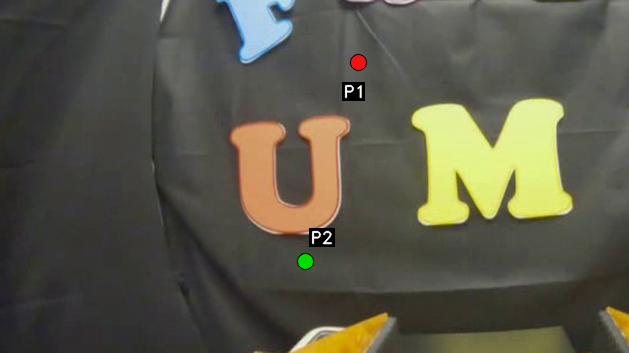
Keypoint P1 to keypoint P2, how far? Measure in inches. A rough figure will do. 22 inches.
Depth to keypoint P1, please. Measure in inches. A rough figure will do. 35 inches.
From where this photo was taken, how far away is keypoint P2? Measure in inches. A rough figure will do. 36 inches.
